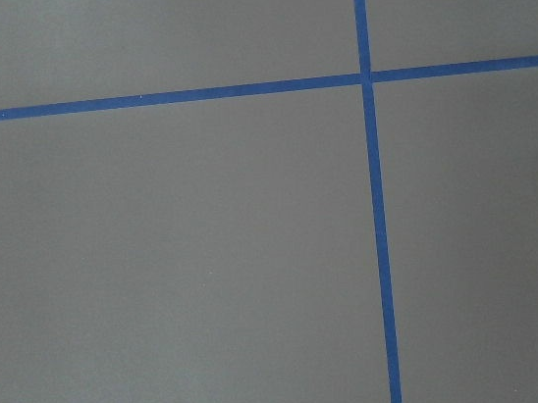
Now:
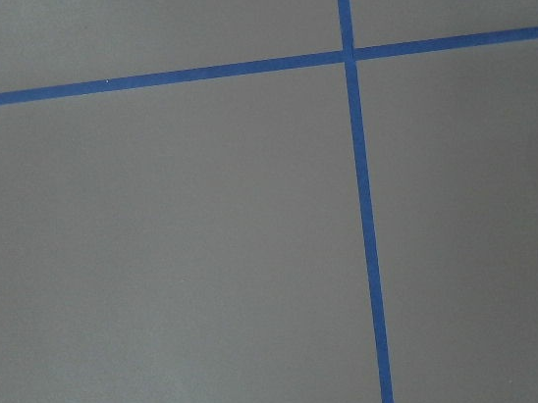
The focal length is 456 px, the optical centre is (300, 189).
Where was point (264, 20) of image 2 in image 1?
[288, 43]
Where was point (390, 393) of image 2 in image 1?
[399, 399]
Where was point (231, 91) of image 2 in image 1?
[255, 108]
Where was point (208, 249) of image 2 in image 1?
[229, 256]
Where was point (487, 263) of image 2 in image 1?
[493, 275]
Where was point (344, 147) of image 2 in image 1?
[359, 163]
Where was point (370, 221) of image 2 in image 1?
[383, 232]
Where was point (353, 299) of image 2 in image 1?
[366, 307]
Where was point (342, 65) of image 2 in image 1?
[359, 86]
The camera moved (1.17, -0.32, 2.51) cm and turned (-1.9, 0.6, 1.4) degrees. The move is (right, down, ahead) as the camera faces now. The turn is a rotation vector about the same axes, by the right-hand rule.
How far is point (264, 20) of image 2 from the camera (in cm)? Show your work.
Same point in image 1: (288, 43)
Lens distortion: small
Without the rotation = (288, 43) rotated by (1.9, -0.6, -1.4) degrees = (279, 26)
Disparity in x = 279 − 264 = 15 px
Pixels from centre = 279 − 300 = -21 px
Depth = (focal length × move right − pixels from centre × move ahead) ÷ disparity = (456 × 1.17 − (-21) × 2.51) ÷ 15 = (533.52 − (-52.71)) ÷ 15 = 586.23 ÷ 15 = 39.1 cm
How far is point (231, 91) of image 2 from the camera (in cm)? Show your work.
Same point in image 1: (255, 108)
Lens distortion: small
Without the rotation = (255, 108) rotated by (1.9, -0.6, -1.4) degrees = (248, 93)
Disparity in x = 248 − 231 = 17 px
Pixels from centre = 248 − 300 = -52 px
Depth = (focal length × move right − pixels from centre × move ahead) ÷ disparity = (456 × 1.17 − (-52) × 2.51) ÷ 17 = (533.52 − (-130.52)) ÷ 17 = 664.04 ÷ 17 = 39.1 cm
